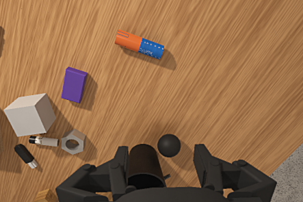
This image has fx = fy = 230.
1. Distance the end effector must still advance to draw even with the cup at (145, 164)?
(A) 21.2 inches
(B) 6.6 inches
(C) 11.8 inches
B
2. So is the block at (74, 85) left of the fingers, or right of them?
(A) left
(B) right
A
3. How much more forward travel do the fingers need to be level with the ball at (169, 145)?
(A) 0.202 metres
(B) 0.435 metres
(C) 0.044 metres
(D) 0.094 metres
A
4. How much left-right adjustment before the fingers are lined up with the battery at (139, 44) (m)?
0.016 metres to the left
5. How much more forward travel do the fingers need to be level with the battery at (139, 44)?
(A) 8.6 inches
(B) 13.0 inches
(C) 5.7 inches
A
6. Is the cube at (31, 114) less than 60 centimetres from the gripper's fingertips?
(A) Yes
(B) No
A
